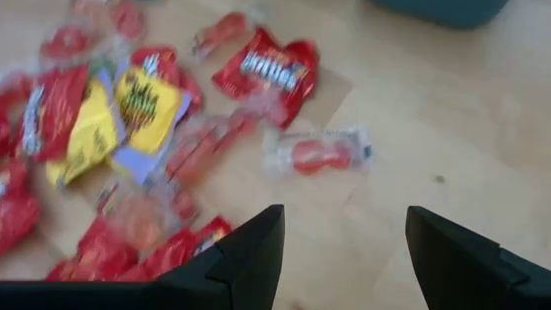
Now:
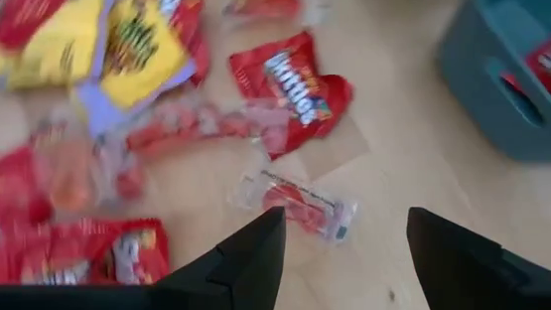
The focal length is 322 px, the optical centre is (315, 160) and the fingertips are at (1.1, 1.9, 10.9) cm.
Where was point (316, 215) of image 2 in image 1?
[340, 150]
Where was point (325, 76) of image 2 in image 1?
[287, 46]
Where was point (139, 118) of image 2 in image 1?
[168, 152]
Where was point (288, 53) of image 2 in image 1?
[253, 49]
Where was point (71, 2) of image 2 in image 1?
[85, 103]
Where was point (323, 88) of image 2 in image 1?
[291, 55]
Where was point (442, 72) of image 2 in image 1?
[376, 0]
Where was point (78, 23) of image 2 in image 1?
[96, 114]
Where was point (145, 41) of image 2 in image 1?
[147, 98]
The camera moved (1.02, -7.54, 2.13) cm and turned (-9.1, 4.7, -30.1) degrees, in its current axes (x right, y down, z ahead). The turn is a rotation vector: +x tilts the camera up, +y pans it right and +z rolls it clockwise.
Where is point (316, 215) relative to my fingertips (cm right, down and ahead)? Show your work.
In image 1: (340, 150)
Lens distortion: small
Without the rotation = (340, 150) rotated by (9.1, -4.7, 30.1) degrees = (330, 108)
Disparity in y = 108 - 215 = -107 px
Pixels from centre = 108 - 160 = -52 px
Depth = (focal length × move down - pixels from centre × move ahead) / disparity = (322 × (-7.54) - (-52) × 2.13) / (-107) = (-2427.88 - (-110.76)) / (-107) = -2317.12 / (-107) = 21.7 cm
Right of the camera = (x - centre x) × depth / focal length = (316 - 315) × 21.7 / 322 = 0.1 cm
Down from the camera = (y - centre y) × depth / focal length = (215 - 160) × 21.7 / 322 = 3.7 cm
From the fingertips = (right, down, depth) - fingertips = (0.1, 3.7, 21.7) - (1.1, 1.9, 10.9) = (-1.0, 1.8, 10.8) cm
If I closed now, would that point be between the fingertips? no
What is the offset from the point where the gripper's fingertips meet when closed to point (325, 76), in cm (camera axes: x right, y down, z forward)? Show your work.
In image 1: (287, 46)
Lens distortion: small
Without the rotation = (287, 46) rotated by (9.1, -4.7, 30.1) degrees = (338, -19)
Disparity in y = -19 - 76 = -95 px
Pixels from centre = -19 - 160 = -179 px
Depth = (focal length × move down - pixels from centre × move ahead) / disparity = (322 × (-7.54) - (-179) × 2.13) / (-95) = (-2427.88 - (-381.27)) / (-95) = -2046.61 / (-95) = 21.5 cm
Right of the camera = (x - centre x) × depth / focal length = (325 - 315) × 21.5 / 322 = 0.7 cm
Down from the camera = (y - centre y) × depth / focal length = (76 - 160) × 21.5 / 322 = -5.6 cm
From the fingertips = (right, down, depth) - fingertips = (0.7, -5.6, 21.5) - (1.1, 1.9, 10.9) = (-0.4, -7.5, 10.6) cm
If I closed now, would that point be between the fingertips? no
